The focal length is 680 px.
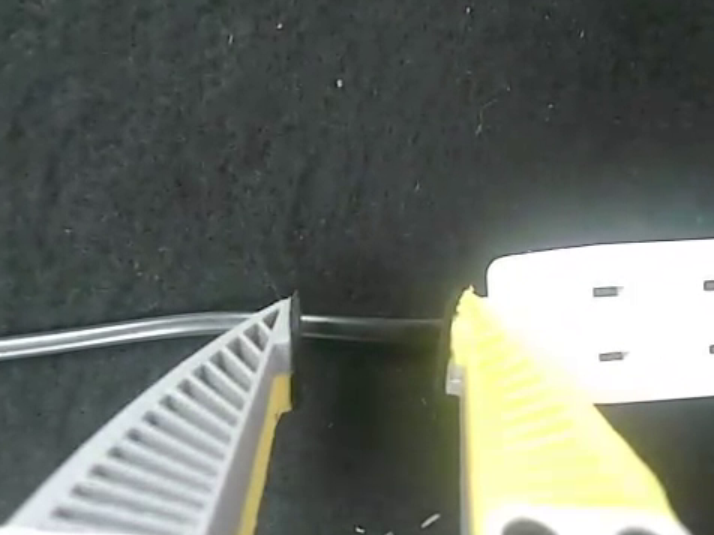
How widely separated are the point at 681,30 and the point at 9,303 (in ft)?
0.52

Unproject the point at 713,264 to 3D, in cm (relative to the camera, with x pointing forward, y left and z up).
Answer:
(12.7, -6.7, 0.1)

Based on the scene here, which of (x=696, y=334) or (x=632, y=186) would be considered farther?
(x=632, y=186)

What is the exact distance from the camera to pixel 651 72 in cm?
15.1

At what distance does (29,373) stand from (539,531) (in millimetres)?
105

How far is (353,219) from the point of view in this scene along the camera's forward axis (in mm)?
144

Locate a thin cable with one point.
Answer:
[356,324]

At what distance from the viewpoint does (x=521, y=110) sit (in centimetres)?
14.8

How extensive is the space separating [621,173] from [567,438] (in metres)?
0.08

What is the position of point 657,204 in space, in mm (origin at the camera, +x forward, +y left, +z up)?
(150, -66, 14)

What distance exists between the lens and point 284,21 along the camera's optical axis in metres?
0.15

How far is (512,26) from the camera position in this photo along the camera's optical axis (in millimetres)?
149

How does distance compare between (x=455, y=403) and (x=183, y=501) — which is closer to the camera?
(x=183, y=501)

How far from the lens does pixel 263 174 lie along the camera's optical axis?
0.14 m

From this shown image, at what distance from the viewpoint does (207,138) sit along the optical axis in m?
0.14

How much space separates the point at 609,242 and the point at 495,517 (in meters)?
0.09

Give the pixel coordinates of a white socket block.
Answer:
(624, 319)

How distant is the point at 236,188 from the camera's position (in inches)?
5.63

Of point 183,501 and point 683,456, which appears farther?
point 683,456
